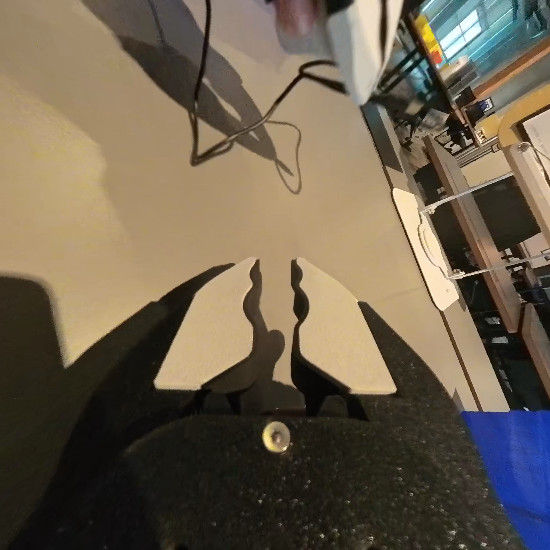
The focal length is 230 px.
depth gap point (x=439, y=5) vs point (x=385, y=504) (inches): 181.8
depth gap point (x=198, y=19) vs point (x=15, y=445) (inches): 5.3
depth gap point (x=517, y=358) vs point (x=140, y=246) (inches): 44.8
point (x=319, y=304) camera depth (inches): 3.5
